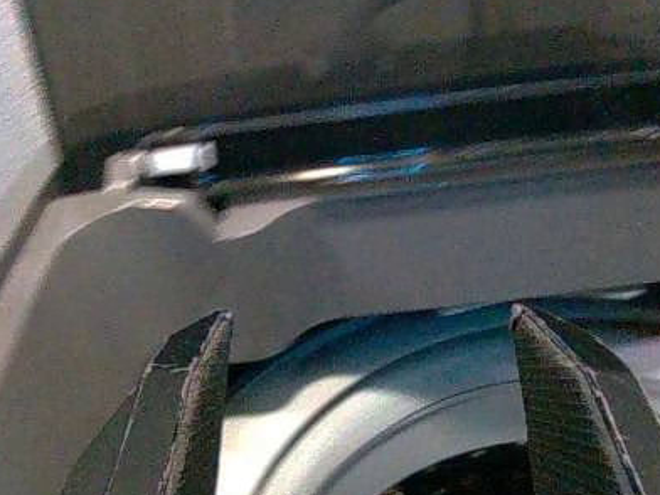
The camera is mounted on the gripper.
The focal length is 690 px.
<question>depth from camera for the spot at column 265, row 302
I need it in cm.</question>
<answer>31.5 cm</answer>
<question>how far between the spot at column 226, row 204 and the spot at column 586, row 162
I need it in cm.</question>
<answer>15.7 cm</answer>
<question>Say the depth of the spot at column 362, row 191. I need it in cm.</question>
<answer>29.7 cm</answer>
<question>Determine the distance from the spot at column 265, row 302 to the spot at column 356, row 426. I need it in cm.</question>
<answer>11.8 cm</answer>
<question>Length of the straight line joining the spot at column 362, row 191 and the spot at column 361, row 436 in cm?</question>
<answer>16.4 cm</answer>
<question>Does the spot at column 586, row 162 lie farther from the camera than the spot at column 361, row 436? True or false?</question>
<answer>false</answer>
